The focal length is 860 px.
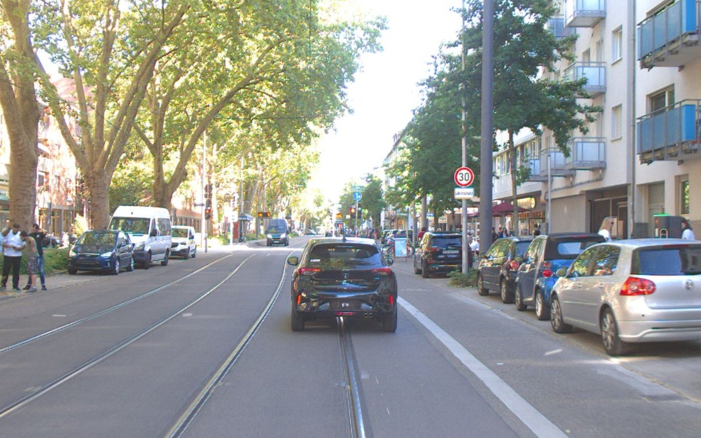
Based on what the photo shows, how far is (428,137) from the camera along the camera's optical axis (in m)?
45.2

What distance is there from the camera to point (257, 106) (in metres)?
57.9

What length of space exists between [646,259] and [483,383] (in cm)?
347

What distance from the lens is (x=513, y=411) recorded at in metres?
7.56

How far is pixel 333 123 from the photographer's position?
181 feet

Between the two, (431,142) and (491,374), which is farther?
(431,142)

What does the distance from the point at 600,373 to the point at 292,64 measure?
41.2m

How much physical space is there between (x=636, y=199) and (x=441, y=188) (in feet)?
57.3

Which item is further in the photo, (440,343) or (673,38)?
(673,38)

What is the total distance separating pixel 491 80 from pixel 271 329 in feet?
42.6

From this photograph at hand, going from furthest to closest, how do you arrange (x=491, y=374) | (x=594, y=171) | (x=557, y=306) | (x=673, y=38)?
(x=594, y=171) > (x=673, y=38) > (x=557, y=306) > (x=491, y=374)

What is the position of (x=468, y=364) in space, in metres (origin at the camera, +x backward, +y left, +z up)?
(-10.33, -1.43, -1.68)

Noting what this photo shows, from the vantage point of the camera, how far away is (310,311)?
12.9 meters

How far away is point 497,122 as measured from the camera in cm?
2550

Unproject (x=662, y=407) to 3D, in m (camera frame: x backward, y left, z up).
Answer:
(-8.00, -2.93, -1.69)

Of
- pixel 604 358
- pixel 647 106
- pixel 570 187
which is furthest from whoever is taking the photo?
pixel 570 187

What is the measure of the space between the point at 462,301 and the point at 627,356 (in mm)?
8964

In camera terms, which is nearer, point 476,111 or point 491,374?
point 491,374

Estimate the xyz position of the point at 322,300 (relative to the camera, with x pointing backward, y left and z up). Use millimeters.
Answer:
(-12779, 409, -1163)

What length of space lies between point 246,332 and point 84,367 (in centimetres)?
362

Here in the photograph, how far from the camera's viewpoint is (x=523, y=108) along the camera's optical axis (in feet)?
85.8

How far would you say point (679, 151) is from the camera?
23998 mm

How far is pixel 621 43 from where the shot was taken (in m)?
32.2
